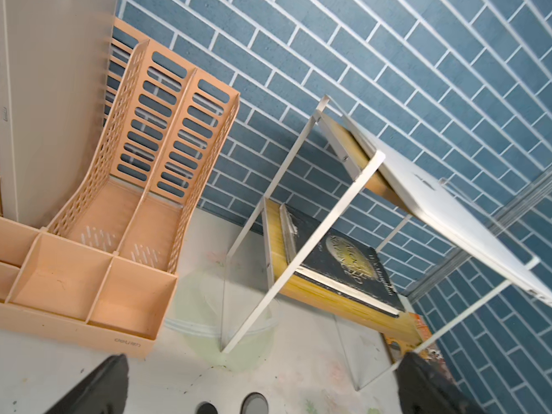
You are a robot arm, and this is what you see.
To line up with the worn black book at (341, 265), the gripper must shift right.
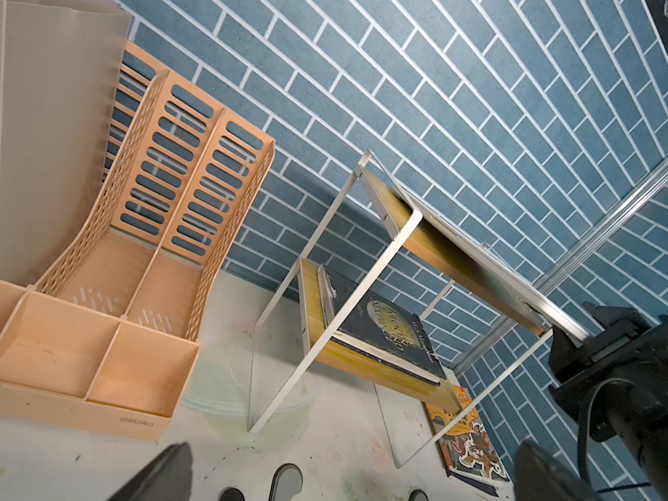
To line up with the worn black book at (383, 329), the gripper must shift right.
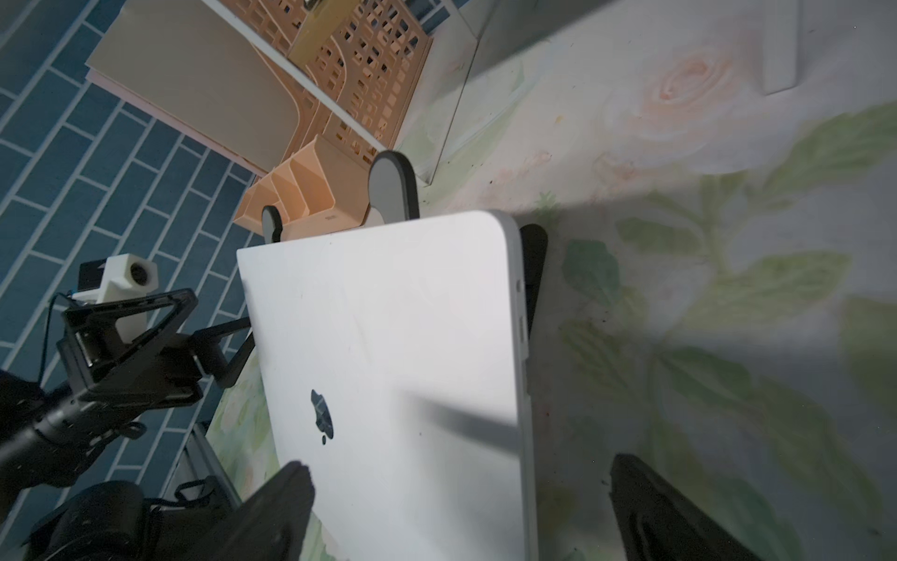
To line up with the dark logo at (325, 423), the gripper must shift left.
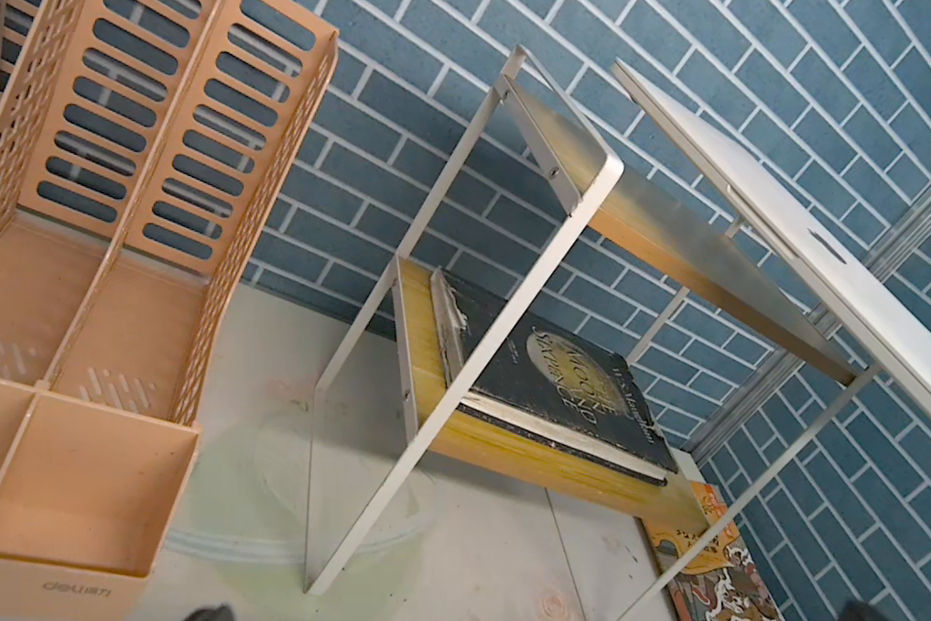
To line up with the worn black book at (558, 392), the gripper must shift right.
